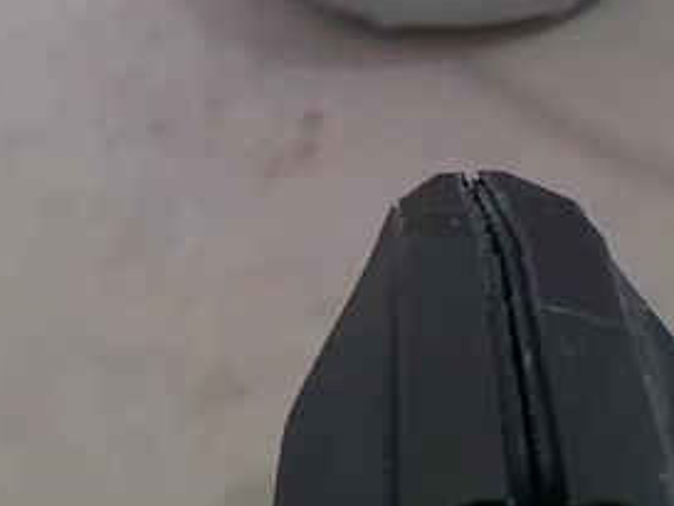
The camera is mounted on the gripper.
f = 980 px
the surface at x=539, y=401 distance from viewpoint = 65 mm
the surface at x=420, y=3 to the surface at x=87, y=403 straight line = 97 mm
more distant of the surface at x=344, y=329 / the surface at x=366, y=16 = the surface at x=366, y=16
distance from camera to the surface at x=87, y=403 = 149 mm
